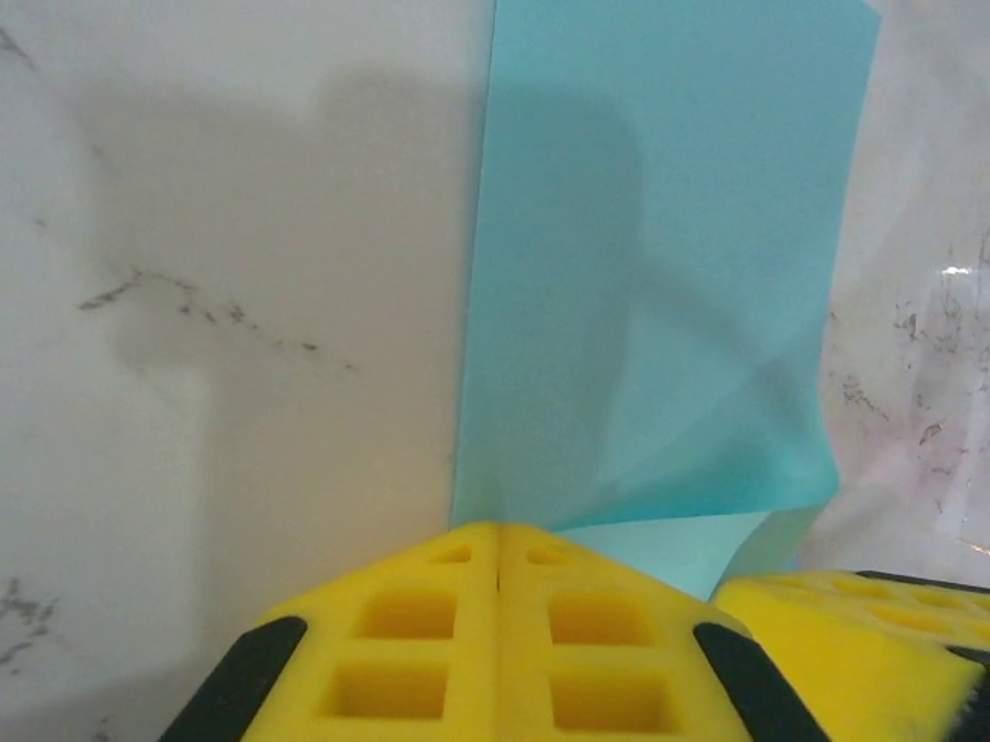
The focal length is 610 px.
To line the gripper up with the blue paper located at x=669, y=150 in its own frame, it must move 2 in up.
To line the gripper up with the blue paper located at x=669, y=150, it needs to move 1 in to the right.
